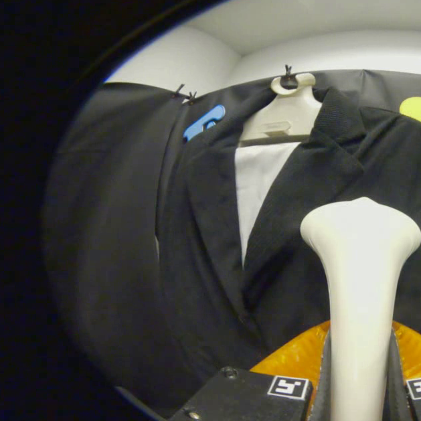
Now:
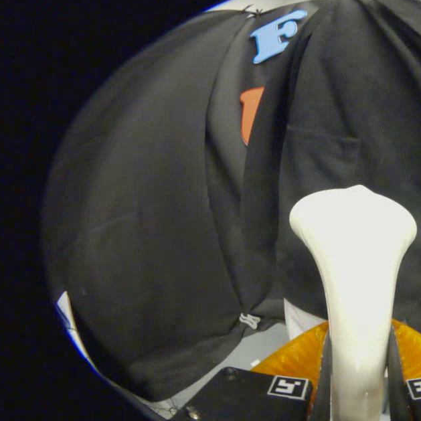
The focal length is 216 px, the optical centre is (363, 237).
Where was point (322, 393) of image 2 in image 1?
on the gripper
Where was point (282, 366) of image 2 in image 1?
on the gripper
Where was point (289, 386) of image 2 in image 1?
on the gripper
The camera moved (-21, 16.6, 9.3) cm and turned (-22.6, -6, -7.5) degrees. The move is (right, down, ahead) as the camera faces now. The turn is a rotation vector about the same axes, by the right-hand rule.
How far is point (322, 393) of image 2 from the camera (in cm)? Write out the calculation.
Match in image 1: it moves with the camera, so can't triangulate
Estimated depth ≈ 6.1 cm
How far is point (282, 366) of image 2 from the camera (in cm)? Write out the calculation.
Match in image 1: it moves with the camera, so can't triangulate
Estimated depth ≈ 7.8 cm
